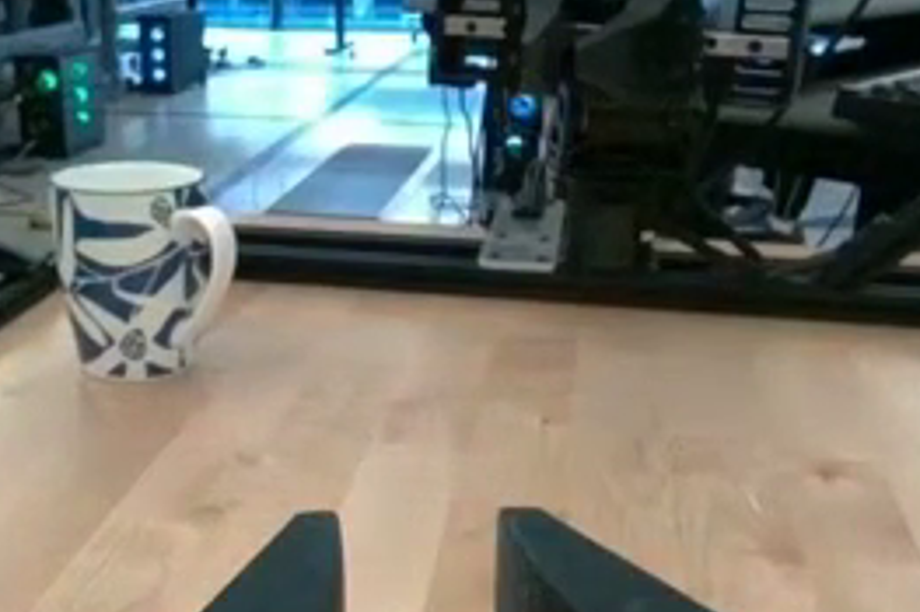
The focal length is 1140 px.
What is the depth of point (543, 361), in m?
0.651
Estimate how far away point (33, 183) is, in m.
4.262
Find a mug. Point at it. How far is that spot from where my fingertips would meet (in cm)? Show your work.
Where the fingertips would meet: pixel (411, 546), depth: about 11.0 cm
Mug: pixel (145, 243), depth: about 59.3 cm
Forward = object depth - fingertip depth = 59.3 - 11.0 = 48.3 cm
Right of the fingertips: about -9.4 cm
Down from the fingertips: about -7.4 cm
Straight-line distance = sqrt(forward^2 + right^2 + down^2) = sqrt(48.3^2 + (-9.4)^2 + (-7.4)^2) = 49.8 cm
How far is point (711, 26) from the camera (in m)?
0.551
